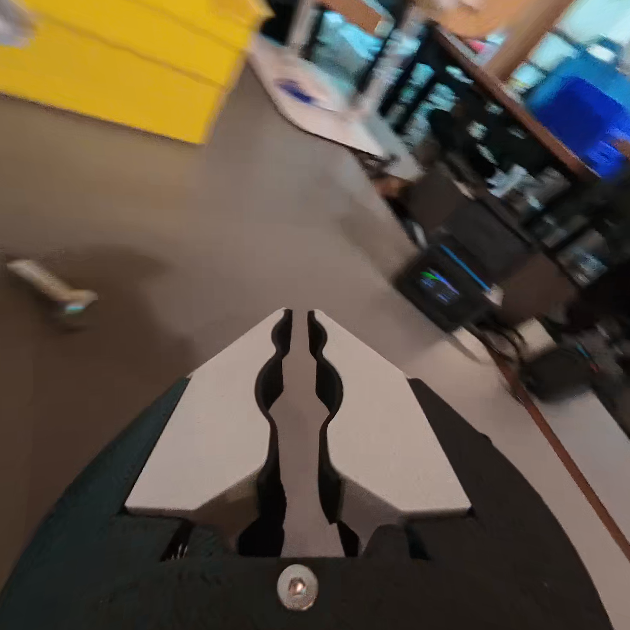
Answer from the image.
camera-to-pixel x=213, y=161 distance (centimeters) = 30
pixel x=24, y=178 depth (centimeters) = 19
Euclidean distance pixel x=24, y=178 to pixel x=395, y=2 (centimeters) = 244
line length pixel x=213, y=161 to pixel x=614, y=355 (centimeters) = 172
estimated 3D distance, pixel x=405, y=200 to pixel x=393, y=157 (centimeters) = 7
